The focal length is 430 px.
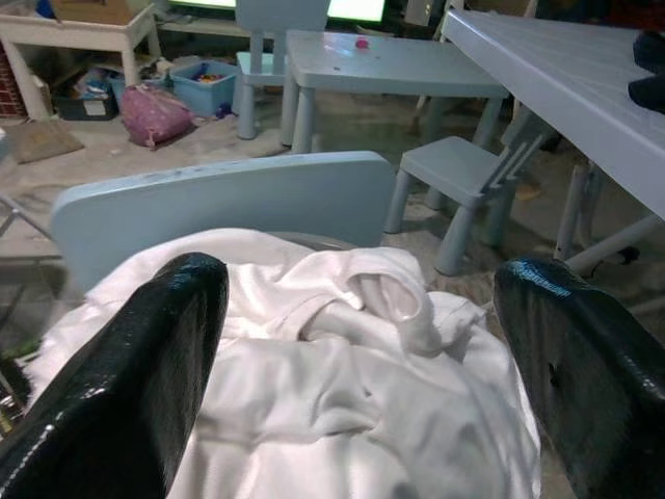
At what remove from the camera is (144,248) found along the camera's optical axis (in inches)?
16.19

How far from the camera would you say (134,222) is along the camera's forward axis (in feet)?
1.298

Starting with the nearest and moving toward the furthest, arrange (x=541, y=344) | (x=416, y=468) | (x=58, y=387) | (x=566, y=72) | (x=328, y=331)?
(x=58, y=387) < (x=541, y=344) < (x=416, y=468) < (x=328, y=331) < (x=566, y=72)

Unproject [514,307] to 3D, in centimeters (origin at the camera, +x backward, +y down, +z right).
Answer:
(-9.3, 1.3, 4.0)

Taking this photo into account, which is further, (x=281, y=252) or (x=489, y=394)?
(x=281, y=252)

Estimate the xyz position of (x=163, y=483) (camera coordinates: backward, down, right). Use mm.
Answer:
(-72, 41, -30)

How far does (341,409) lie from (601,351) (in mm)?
222

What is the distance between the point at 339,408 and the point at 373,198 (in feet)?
0.935

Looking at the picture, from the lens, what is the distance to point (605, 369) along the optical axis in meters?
0.064

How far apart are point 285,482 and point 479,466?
0.113 metres

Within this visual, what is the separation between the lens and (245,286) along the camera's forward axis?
0.357 metres

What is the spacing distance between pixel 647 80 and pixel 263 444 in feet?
1.652

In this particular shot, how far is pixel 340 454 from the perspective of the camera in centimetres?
25.1

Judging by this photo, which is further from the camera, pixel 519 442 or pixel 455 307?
pixel 455 307

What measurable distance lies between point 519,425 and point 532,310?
236 millimetres

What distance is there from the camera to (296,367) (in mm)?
289

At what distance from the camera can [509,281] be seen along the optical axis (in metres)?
0.096

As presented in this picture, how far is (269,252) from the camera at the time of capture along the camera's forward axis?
39.7 cm

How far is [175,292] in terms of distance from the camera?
77mm

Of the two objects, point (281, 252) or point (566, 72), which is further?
point (566, 72)

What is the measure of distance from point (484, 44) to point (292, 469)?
0.655 metres

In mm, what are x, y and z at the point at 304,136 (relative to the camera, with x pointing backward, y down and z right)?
(-1294, -350, -97)

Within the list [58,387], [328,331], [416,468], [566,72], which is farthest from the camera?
[566,72]
